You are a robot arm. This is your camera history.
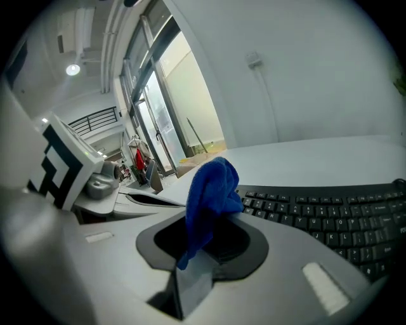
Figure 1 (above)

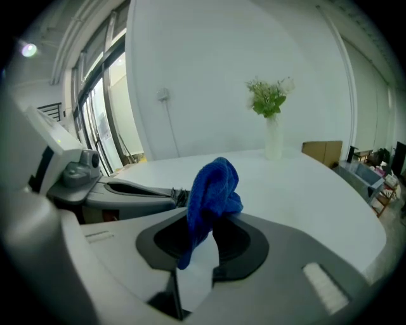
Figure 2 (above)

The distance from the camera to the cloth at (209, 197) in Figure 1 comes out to 0.078m.
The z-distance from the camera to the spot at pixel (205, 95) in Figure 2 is 0.605m.
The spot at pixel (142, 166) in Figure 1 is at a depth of 2.620m.
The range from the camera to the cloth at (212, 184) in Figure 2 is 0.078m.
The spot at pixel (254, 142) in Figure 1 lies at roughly 0.616m from the camera.
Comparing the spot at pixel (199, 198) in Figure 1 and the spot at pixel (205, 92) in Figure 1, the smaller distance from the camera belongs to the spot at pixel (199, 198) in Figure 1.
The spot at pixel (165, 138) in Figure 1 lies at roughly 2.029m from the camera.
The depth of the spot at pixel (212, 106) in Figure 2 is 0.625m.
